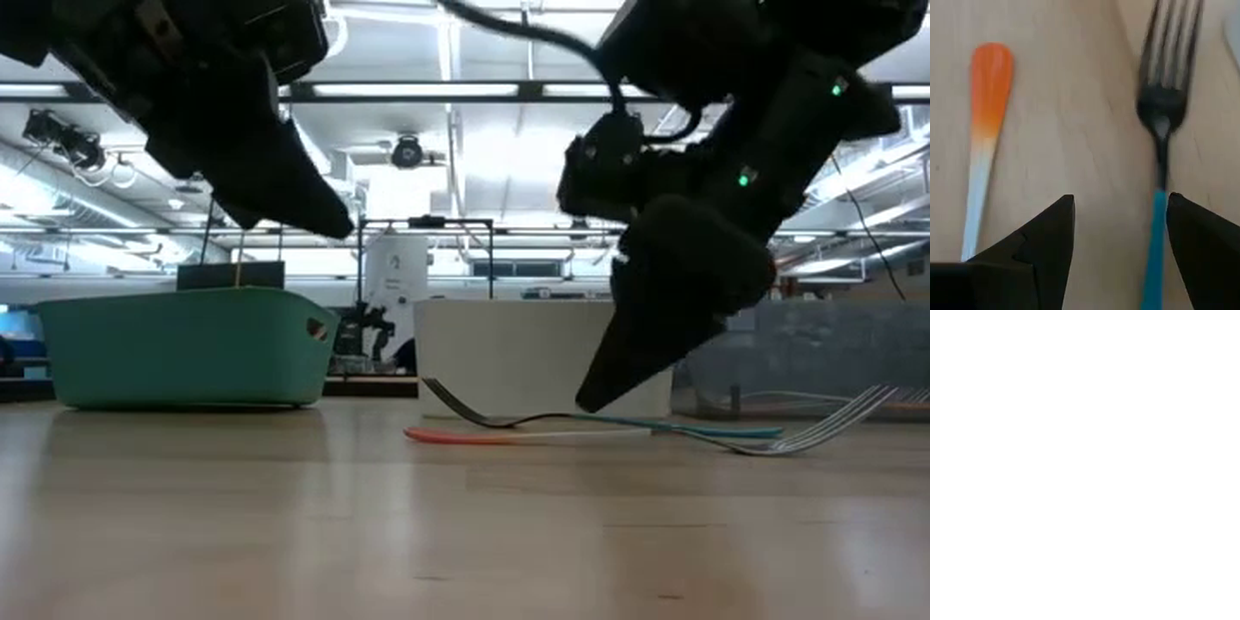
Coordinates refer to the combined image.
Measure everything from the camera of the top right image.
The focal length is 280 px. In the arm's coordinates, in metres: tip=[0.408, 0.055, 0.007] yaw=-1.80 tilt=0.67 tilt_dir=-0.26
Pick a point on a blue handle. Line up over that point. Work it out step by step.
Blue handle: at (1156, 246)
Going straight down, the gripper lands at: (1120, 209)
Offset right in the image ≈ 0.015 m
Offset up in the image ≈ -0.016 m
Image right, in the arm's axes = (cos(yaw), sin(yaw)) = (cos(-1.80), sin(-1.80)) = (-0.227, -0.974)
Image up, in the arm's axes = (-sin(yaw), cos(yaw)) = (0.974, -0.227)
Move = offset right × image right + offset up × image up = 0.015 × (-0.227, -0.974) + (-0.016) × (0.974, -0.227) = (-0.019, -0.011) m
Goal = tip + move = (0.408, 0.055) + (-0.019, -0.011) = (0.389, 0.044) m
Length of the move = √((-0.019)² + (-0.011)²) = 0.022 m
Lined up before moving (within 0.02 m)? 0.022 ≥ 0.02, so no
